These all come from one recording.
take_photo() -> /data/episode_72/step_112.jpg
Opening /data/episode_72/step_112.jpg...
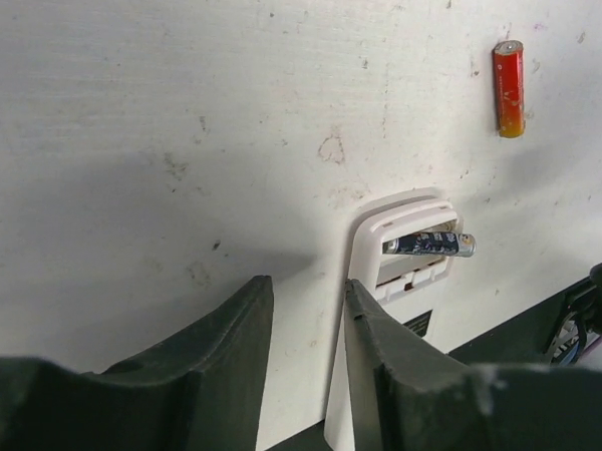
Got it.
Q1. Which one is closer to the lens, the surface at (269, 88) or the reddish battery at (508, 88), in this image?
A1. The surface at (269, 88).

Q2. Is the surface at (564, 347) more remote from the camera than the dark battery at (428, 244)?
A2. Yes.

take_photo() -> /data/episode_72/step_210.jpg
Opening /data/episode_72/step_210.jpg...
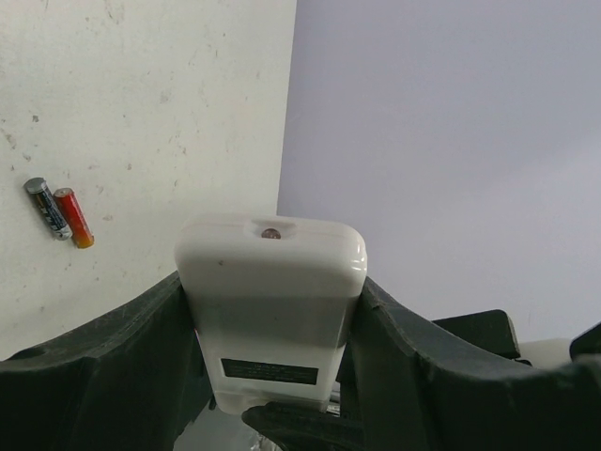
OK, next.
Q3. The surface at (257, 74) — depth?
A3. 0.576 m.

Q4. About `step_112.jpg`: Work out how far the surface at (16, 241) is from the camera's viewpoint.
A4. 0.102 m.

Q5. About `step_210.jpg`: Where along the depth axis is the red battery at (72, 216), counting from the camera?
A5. 0.250 m.

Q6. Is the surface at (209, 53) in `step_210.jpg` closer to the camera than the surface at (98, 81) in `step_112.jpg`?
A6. No.

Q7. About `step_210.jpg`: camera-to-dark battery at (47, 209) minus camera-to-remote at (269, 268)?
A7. 0.121 m.

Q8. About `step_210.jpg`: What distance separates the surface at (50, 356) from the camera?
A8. 0.068 m.

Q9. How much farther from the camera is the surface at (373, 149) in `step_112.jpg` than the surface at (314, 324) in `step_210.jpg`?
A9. 0.029 m.

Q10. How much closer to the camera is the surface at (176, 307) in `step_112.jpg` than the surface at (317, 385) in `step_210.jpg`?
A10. 0.025 m.

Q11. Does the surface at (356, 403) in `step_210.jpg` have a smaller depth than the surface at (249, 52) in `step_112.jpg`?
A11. No.

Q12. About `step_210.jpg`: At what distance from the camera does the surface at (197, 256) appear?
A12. 0.108 m.

